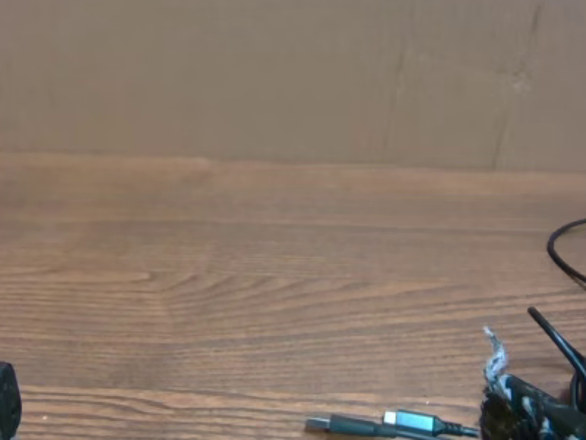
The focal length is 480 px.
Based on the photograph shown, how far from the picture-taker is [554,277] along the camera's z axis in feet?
1.397

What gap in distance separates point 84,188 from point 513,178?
0.511m

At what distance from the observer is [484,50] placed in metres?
0.559

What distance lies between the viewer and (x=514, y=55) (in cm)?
56.5

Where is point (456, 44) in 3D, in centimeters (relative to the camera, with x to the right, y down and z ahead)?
(18.4, -19.8, 55.3)

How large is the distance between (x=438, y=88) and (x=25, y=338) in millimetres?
501

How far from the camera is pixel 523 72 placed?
57.5 cm

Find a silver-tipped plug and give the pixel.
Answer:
(345, 427)

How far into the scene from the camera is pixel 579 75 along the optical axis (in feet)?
1.913

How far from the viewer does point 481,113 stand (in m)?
0.597

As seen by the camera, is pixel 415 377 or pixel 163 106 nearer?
pixel 415 377

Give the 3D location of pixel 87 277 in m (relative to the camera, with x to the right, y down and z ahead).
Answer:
(-0.170, 0.048, 0.380)

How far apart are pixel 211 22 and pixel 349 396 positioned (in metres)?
0.412

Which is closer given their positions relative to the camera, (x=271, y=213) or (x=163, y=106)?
(x=271, y=213)

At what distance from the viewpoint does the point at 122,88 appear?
1.807ft

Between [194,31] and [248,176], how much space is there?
6.79 inches

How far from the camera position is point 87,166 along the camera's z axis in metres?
0.561

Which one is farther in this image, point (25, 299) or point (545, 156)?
point (545, 156)
